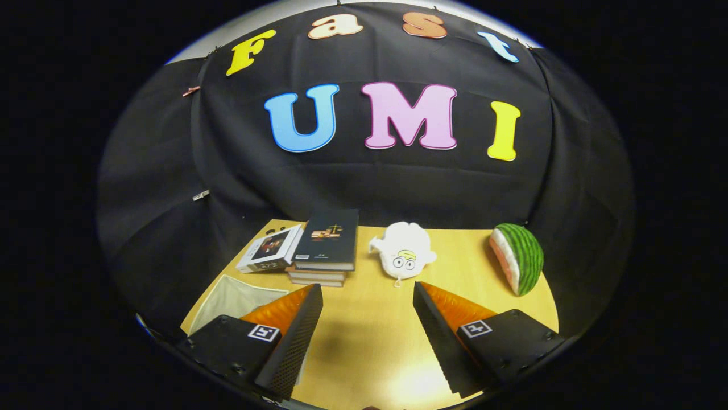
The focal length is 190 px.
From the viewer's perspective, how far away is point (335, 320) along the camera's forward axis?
0.40 meters

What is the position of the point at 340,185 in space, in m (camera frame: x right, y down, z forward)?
(-0.124, -0.131, 0.785)

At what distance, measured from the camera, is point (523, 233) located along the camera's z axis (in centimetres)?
41.9

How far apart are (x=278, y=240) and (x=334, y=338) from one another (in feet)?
1.30

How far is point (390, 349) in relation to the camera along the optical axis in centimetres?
30.7

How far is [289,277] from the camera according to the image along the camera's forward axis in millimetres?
531

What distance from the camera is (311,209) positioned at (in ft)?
2.83

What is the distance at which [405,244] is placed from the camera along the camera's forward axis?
19.97 inches

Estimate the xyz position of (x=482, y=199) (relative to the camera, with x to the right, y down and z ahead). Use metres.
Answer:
(0.518, -0.069, 0.749)

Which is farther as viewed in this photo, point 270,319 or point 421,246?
point 421,246

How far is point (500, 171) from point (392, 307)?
0.76m

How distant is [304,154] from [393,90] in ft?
1.52

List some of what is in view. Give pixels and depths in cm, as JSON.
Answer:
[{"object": "counter", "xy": [369, 341], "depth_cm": 33.4}, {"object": "watermelon-slice toy", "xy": [518, 257], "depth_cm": 37.1}, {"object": "plush toy", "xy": [402, 250], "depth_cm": 49.5}, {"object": "storage box", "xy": [233, 299], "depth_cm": 32.1}]

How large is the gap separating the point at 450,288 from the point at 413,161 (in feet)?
1.77

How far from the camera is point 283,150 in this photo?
722 millimetres

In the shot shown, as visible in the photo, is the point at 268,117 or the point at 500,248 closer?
the point at 500,248

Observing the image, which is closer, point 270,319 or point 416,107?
point 270,319

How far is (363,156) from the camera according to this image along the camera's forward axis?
70.6 cm
